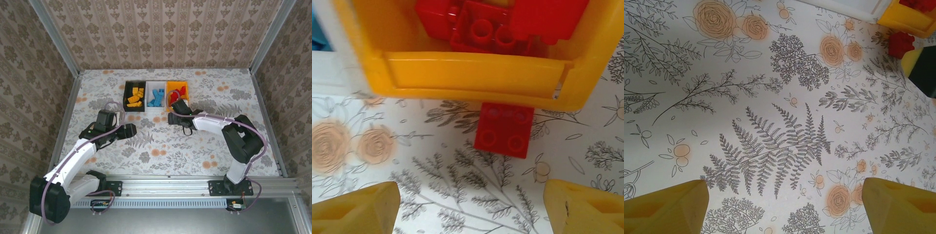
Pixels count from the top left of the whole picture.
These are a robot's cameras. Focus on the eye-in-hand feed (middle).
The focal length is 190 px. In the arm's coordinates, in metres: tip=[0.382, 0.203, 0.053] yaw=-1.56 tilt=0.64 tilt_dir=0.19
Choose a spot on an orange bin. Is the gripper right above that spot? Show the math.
Orange bin: at (473, 75)
Where the gripper would land: (478, 179)
Error right in the picture: about 0.003 m
Error up in the picture: about 0.057 m
Picture right, in the arm's axes = (cos(yaw), sin(yaw)) = (cos(-1.56), sin(-1.56)) = (0.011, -1.000)
Picture up, in the arm's axes = (-sin(yaw), cos(yaw)) = (1.000, 0.011)
Move = error right * picture right + error up * picture up = 0.003 * (0.011, -1.000) + 0.057 * (1.000, 0.011) = (0.057, -0.002) m
New position = tip + move = (0.382, 0.203) + (0.057, -0.002) = (0.439, 0.201) m
Length of the move = sqrt(0.057^2 + (-0.002)^2) = 0.057 m
Lined up (within 0.02 m)? 0.057 >= 0.02, so no
